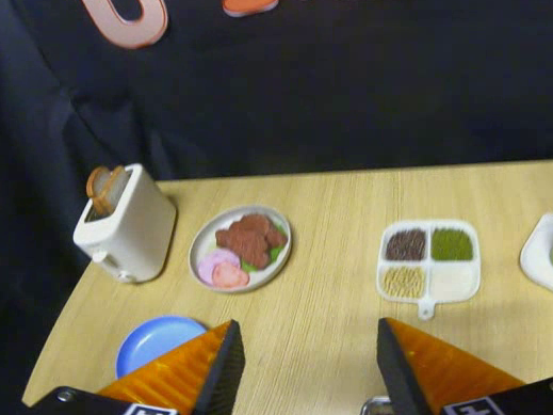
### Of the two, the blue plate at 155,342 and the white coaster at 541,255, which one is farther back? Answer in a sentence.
Of the blue plate at 155,342 and the white coaster at 541,255, the one farther from the camera is the blue plate.

